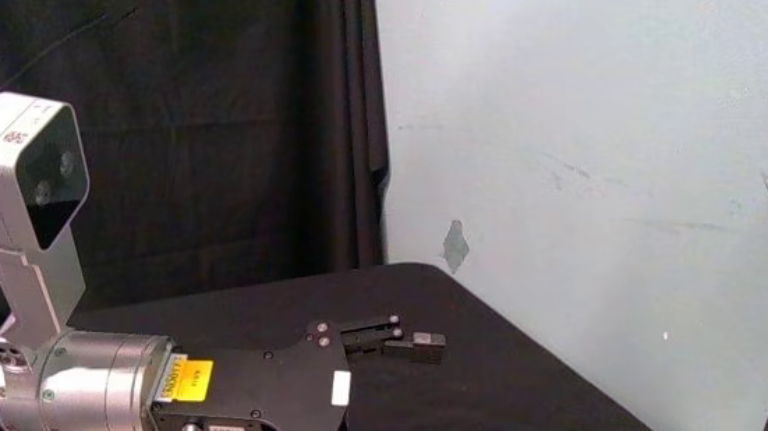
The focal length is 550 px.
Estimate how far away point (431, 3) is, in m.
0.667
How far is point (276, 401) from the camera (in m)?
0.267
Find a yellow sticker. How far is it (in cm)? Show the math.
Pixel: (186, 384)
Endpoints: (167, 377), (208, 382)
Size in pixels = sqrt((208 - 167)^2 + (382 - 377)^2) = 41 px
True size ≈ 2.0 cm
Depth = focal length * true size / size in pixels = 550 * 2.0 / 41 = 26.8 cm
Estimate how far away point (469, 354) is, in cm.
54.8
